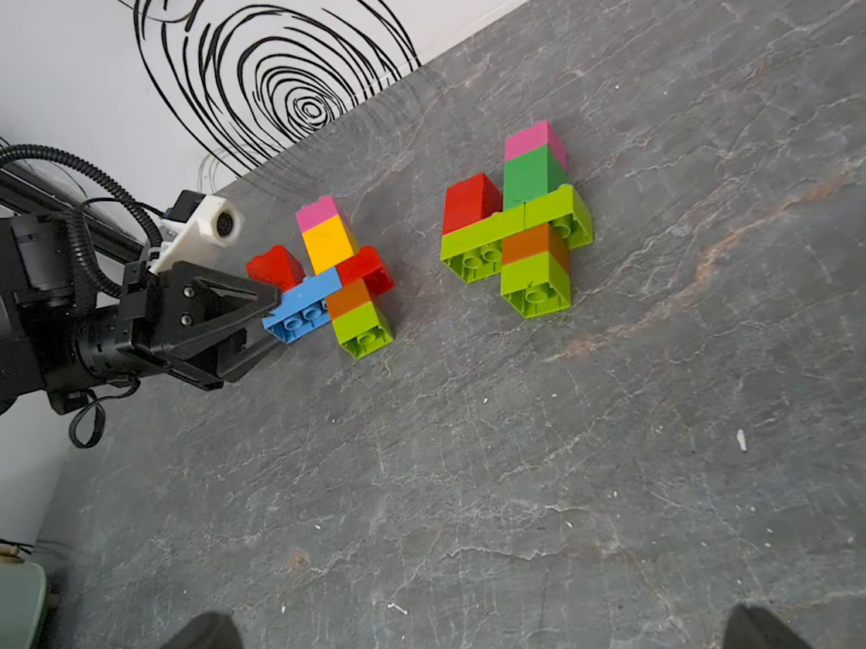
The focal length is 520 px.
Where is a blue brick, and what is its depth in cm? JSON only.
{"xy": [303, 314], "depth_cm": 40.7}
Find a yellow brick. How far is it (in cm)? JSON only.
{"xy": [329, 237], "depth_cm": 41.7}
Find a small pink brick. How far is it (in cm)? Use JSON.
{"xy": [535, 137], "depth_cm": 33.7}
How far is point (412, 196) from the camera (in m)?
0.45
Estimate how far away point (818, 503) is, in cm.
21.0
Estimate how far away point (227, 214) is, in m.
0.44
